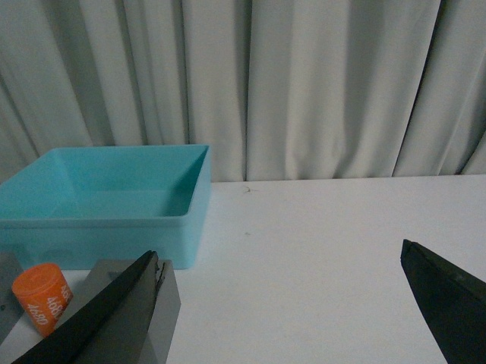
> how far up or down should you move the gripper, in its own frame, to line up on the slotted cube @ (163, 311)? No need to be exact.
213 mm down
> Sideways adjustment for the slotted cube @ (163, 311)? No need to be exact.
95 mm left
> With 100 mm more along my pointing direction, would I still be short of the slotted cube @ (163, 311)? (yes/no)
Yes
